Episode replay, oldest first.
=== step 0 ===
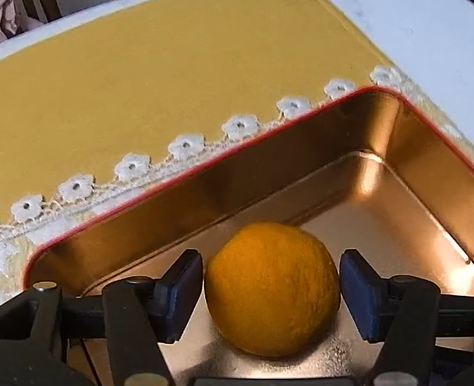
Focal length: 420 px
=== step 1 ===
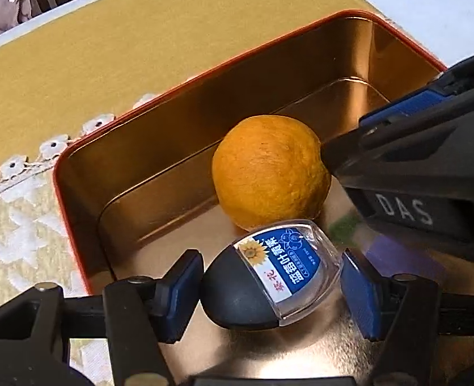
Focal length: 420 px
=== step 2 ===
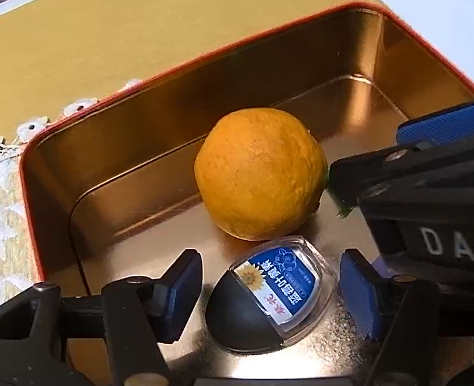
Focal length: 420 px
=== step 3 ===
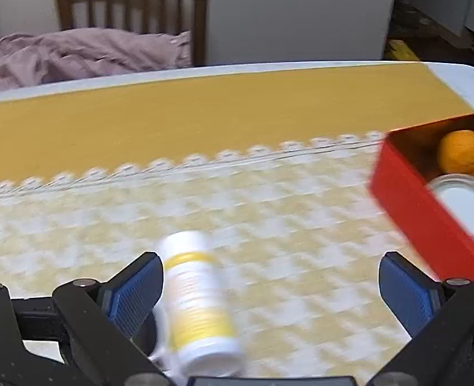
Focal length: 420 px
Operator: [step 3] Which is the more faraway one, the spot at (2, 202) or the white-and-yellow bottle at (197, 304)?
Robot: the spot at (2, 202)
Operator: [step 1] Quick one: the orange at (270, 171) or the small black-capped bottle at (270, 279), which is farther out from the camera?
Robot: the orange
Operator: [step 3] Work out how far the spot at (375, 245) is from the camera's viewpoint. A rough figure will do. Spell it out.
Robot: thirty-six centimetres
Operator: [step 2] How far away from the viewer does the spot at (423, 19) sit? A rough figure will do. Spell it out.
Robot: twenty-seven centimetres
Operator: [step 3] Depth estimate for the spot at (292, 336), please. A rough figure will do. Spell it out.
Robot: thirty centimetres
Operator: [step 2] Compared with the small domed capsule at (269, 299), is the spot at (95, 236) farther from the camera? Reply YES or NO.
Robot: YES
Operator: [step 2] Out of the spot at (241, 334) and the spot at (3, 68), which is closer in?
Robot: the spot at (241, 334)
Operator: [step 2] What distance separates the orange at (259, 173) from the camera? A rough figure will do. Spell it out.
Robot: fifteen centimetres
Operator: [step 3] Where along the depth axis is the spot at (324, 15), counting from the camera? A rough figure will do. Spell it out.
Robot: one hundred twenty-seven centimetres
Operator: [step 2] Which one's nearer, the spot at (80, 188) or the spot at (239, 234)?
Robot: the spot at (239, 234)
